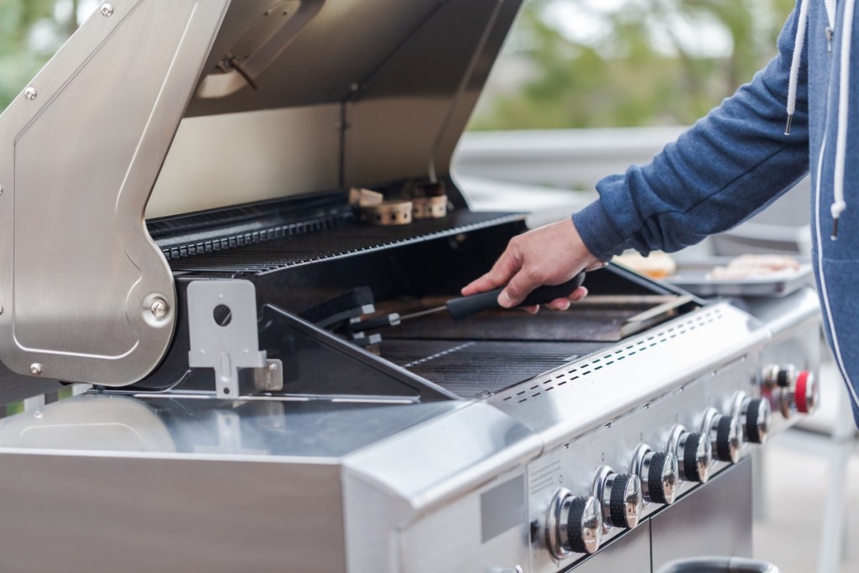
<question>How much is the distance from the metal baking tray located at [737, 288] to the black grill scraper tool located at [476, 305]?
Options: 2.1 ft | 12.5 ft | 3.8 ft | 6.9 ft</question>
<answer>2.1 ft</answer>
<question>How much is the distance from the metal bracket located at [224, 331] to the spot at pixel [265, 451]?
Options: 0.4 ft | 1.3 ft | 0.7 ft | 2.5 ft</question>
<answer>0.7 ft</answer>
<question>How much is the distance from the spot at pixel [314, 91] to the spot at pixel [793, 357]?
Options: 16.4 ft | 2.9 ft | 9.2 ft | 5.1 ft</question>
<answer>2.9 ft</answer>
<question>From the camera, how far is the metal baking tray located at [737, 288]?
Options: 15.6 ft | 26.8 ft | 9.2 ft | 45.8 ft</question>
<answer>9.2 ft</answer>
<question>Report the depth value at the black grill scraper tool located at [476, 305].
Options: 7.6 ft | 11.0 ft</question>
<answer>7.6 ft</answer>
